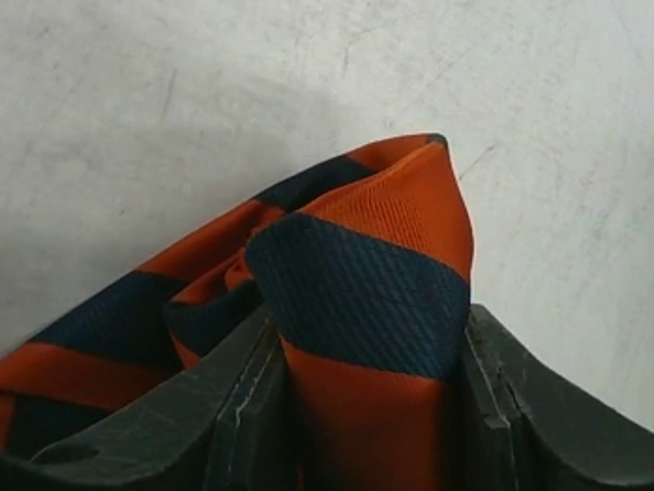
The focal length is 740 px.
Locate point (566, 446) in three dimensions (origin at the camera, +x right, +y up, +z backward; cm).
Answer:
(2.4, -2.0, -7.4)

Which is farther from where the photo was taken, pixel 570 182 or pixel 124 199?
pixel 570 182

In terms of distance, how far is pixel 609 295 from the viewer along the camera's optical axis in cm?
29.9

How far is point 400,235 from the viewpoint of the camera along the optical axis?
11.0 cm

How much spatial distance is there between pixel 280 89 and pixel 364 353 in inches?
3.69

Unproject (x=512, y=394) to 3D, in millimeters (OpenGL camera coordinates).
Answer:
(23, -19, -91)

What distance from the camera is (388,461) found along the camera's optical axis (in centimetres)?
11.0

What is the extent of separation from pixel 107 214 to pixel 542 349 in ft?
0.568

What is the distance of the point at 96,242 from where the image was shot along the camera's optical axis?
0.154 m

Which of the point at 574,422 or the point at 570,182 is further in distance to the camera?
the point at 570,182

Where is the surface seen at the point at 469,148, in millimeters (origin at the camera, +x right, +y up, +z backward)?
(45, 31, -231)

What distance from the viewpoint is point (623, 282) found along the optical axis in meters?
0.305

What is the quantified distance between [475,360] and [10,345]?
0.090 metres

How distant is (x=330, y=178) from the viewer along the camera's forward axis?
0.536ft

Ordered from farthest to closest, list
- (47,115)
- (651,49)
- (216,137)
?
(651,49), (216,137), (47,115)

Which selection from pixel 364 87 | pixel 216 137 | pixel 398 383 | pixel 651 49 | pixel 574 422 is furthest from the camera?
pixel 651 49

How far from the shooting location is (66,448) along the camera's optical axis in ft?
0.248

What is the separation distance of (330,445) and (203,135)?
83 millimetres

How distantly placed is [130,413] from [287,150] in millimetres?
105

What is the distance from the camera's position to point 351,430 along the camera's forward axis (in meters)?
0.110

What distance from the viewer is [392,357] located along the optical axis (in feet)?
0.347

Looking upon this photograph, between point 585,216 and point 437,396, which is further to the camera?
point 585,216

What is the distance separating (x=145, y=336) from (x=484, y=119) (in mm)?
134
